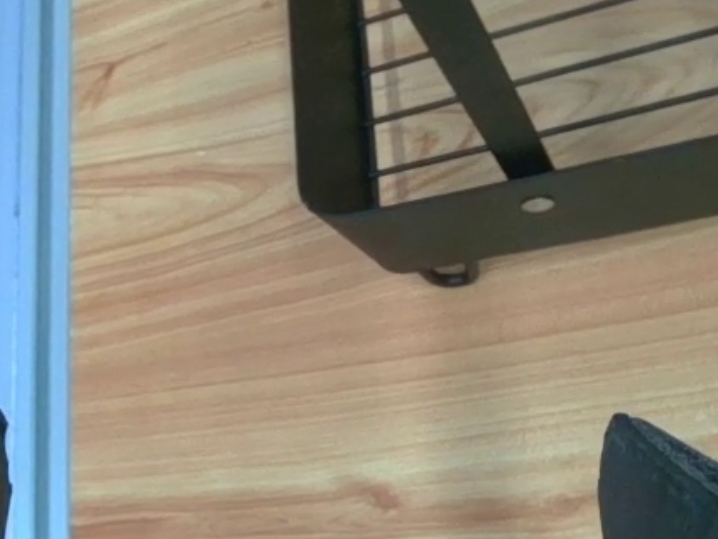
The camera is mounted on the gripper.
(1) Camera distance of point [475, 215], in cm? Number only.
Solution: 30.4
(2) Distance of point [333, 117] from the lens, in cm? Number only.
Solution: 34.8
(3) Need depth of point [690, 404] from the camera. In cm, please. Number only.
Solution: 30.7
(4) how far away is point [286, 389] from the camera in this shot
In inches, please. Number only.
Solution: 14.0
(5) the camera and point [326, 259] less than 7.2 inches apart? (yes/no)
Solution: no
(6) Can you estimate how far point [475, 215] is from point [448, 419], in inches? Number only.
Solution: 2.6
